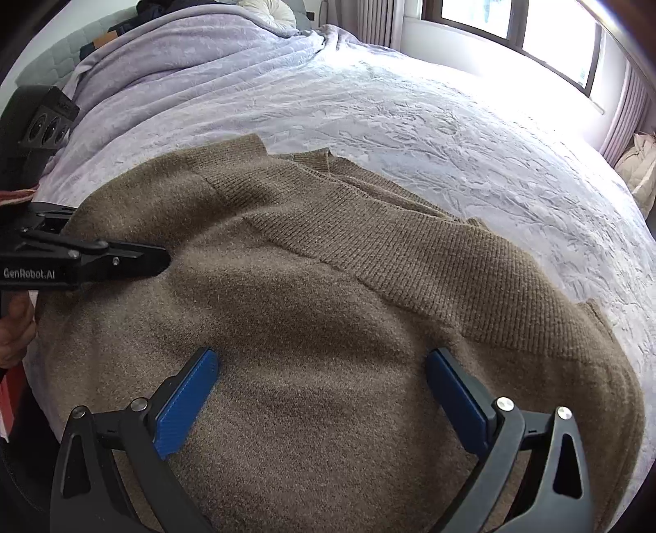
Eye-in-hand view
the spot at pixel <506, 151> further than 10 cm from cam Yes
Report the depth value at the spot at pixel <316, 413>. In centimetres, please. About 10.2 cm from the camera.
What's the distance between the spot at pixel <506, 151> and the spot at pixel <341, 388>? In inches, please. Around 16.7 in, point to point.
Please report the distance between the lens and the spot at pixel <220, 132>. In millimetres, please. The depth is 281 mm.
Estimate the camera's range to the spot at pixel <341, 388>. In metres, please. Approximately 0.107 m.
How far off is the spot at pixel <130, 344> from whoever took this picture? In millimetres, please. 115 mm from the camera.
